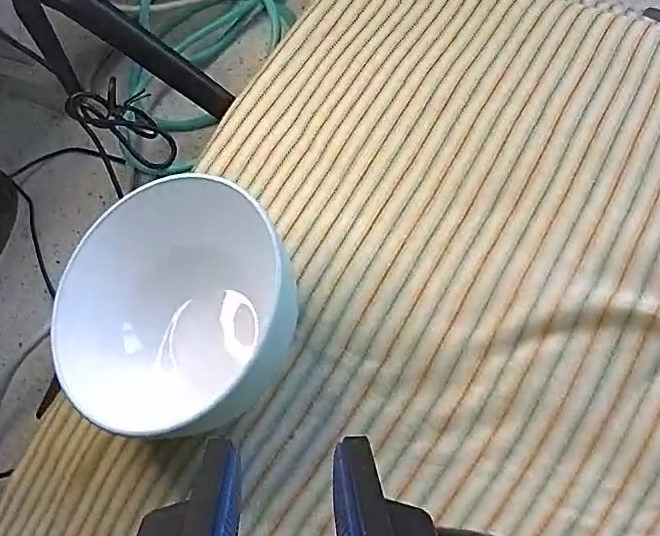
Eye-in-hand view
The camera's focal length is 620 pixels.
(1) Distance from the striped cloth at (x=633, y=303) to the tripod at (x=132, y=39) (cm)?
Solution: 28.8 cm
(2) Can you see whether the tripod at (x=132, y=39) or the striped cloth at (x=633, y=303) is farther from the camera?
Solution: the tripod
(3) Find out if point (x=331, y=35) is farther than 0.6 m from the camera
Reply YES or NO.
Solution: NO
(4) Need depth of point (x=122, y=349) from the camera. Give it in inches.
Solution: 10.4 in
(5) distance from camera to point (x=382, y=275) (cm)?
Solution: 26.5 cm
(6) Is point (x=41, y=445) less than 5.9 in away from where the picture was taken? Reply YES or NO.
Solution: NO
